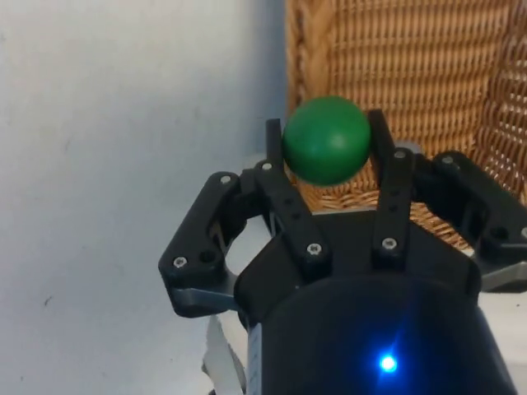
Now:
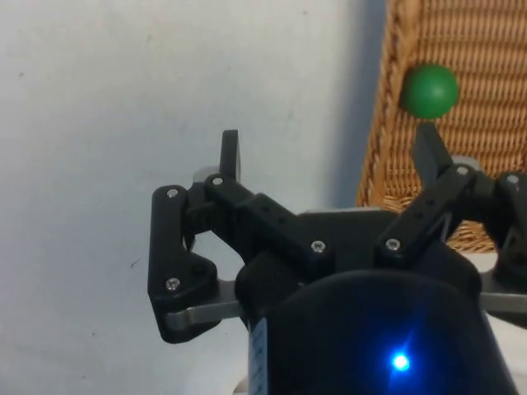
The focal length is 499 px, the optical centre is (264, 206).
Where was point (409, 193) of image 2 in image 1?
[349, 190]
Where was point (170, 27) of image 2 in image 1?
[23, 29]
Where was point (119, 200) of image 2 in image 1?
[12, 234]
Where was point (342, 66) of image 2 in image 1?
[245, 54]
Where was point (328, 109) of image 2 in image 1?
[238, 105]
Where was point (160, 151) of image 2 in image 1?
[47, 174]
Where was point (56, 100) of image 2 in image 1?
out of view
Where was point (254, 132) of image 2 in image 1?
[155, 141]
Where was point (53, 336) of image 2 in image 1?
out of view
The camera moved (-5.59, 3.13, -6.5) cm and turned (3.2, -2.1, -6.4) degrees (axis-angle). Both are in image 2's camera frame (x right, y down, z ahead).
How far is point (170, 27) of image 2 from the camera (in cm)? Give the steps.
In image 1: (23, 29)
Lens distortion: small
With the camera's turn undone = (23, 29) rotated by (-3.2, 2.1, 6.4) degrees = (68, 39)
Parallax in x = 68 - 170 = -102 px
Pixels from centre = 68 - 264 = -196 px
Depth = (focal length × move right - pixels from centre × move ahead) / parallax = (499 × (-5.59) - (-196) × (-6.5)) / (-102) = (-2789.41 - 1274) / (-102) = -4063.41 / (-102) = 39.8 cm
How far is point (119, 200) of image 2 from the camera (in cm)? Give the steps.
In image 1: (12, 234)
Lens distortion: small
With the camera's turn undone = (12, 234) rotated by (-3.2, 2.1, 6.4) degrees = (31, 234)
Parallax in x = 31 - 119 = -88 px
Pixels from centre = 31 - 264 = -233 px
Depth = (focal length × move right - pixels from centre × move ahead) / parallax = (499 × (-5.59) - (-233) × (-6.5)) / (-88) = (-2789.41 - 1514.5) / (-88) = -4303.91 / (-88) = 48.9 cm
